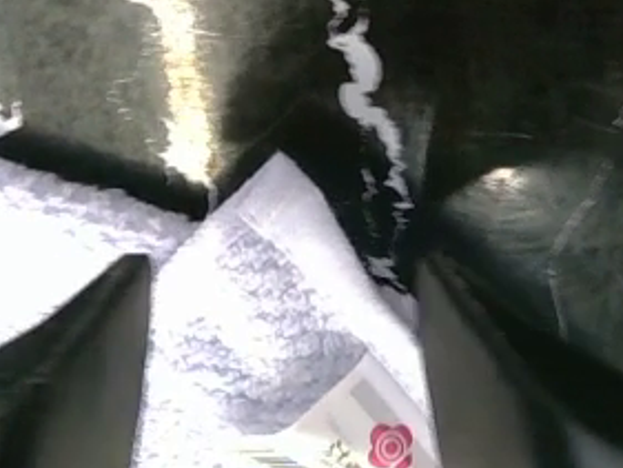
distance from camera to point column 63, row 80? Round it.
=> 16 cm
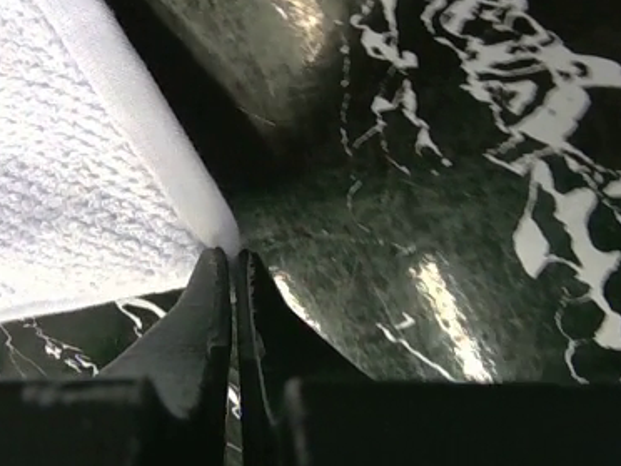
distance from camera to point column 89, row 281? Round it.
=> 18 cm
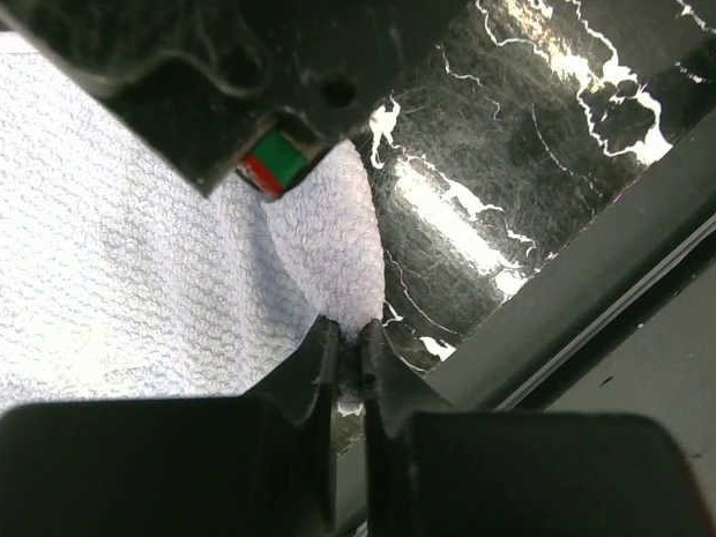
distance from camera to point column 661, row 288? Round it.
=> 17 cm
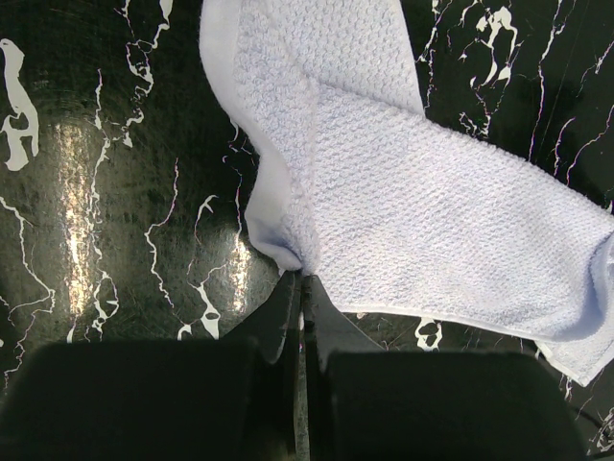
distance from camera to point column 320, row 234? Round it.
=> 21 cm
